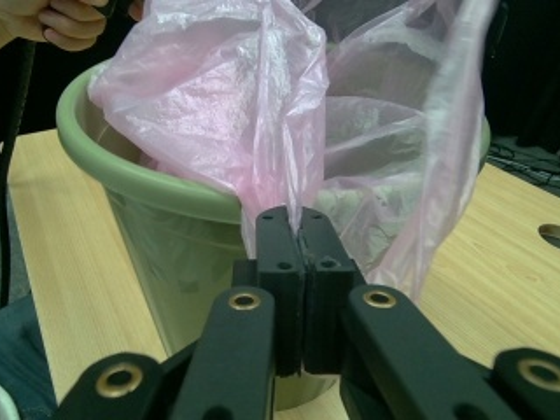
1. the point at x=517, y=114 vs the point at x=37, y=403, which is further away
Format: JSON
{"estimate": "point at x=517, y=114"}
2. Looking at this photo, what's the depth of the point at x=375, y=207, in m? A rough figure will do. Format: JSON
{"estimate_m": 0.14}
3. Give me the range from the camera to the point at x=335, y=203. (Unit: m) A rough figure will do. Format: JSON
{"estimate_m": 0.13}
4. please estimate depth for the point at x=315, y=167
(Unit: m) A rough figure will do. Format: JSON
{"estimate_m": 0.13}
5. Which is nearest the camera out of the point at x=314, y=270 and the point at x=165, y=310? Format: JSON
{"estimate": "point at x=314, y=270"}
